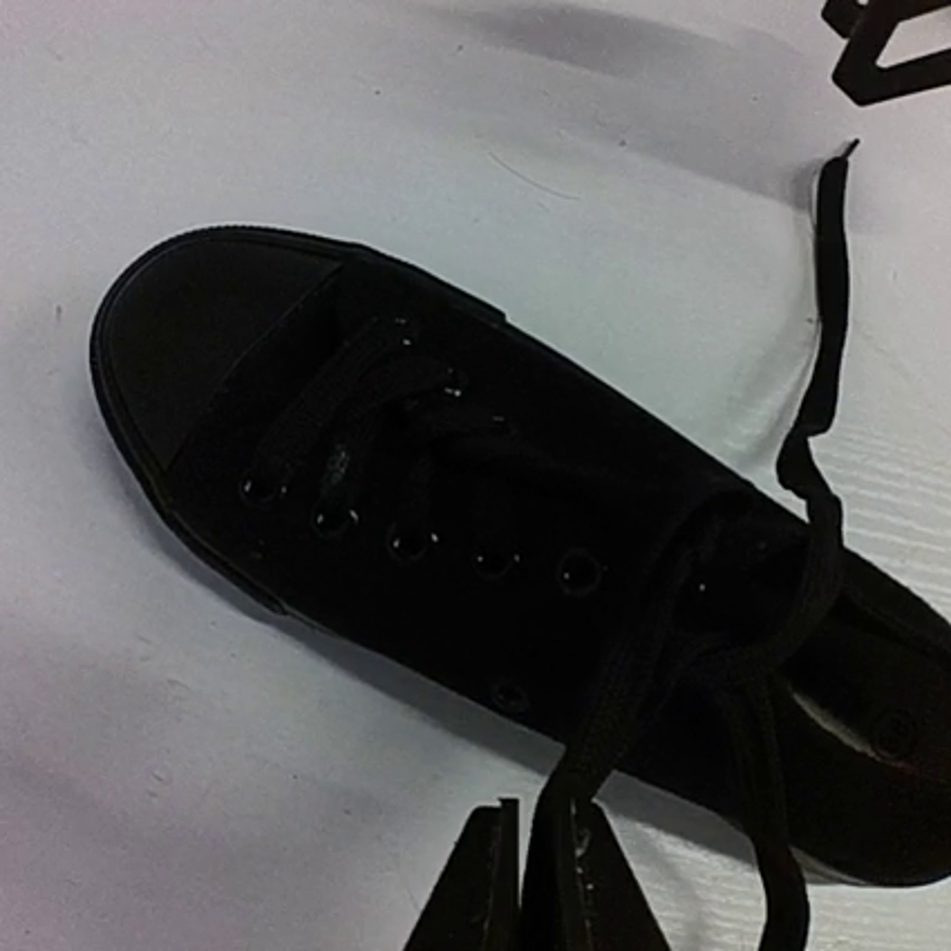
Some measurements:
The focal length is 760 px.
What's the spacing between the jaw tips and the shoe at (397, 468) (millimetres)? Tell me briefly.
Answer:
The distance from the fingertips to the shoe at (397, 468) is 75 mm.
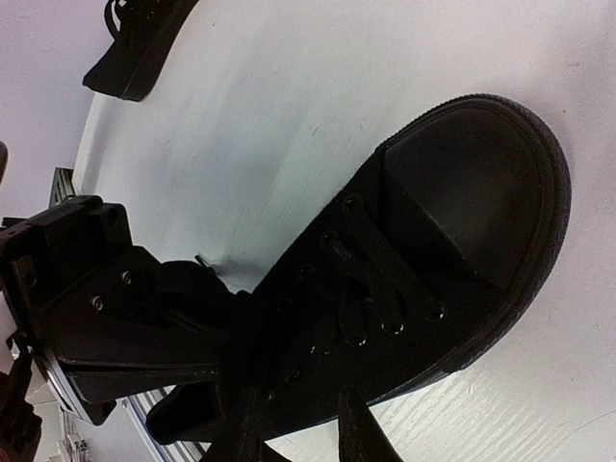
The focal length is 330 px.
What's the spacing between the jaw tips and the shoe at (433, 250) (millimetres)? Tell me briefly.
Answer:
The distance from the fingertips to the shoe at (433, 250) is 60 mm.
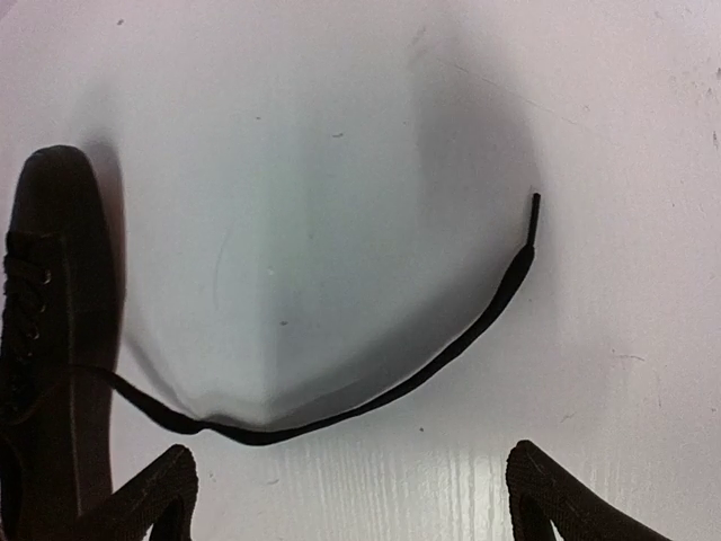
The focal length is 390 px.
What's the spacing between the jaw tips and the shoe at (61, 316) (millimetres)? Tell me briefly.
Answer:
The distance from the fingertips to the shoe at (61, 316) is 165 mm.
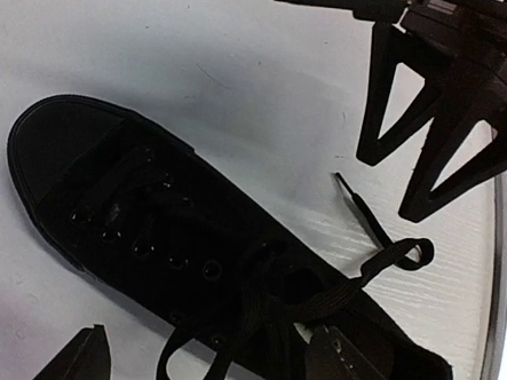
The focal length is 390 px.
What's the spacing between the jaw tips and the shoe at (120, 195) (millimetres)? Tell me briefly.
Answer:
The distance from the fingertips to the shoe at (120, 195) is 95 mm.
